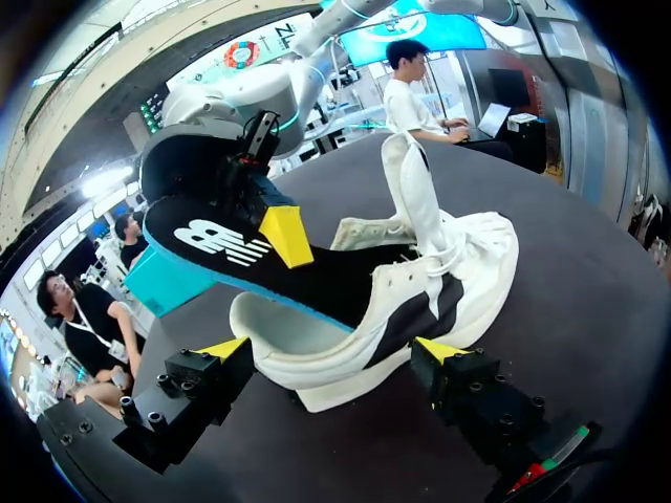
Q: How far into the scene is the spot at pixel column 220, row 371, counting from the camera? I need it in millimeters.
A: 70 millimeters.
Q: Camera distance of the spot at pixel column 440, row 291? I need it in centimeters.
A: 14.7 centimeters.
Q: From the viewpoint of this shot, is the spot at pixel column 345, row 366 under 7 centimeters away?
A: No.
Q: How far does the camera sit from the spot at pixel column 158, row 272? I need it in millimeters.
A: 369 millimeters.
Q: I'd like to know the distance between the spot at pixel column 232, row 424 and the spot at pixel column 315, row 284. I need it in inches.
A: 8.3 inches.
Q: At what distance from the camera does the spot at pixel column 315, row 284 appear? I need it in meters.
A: 0.133 meters.
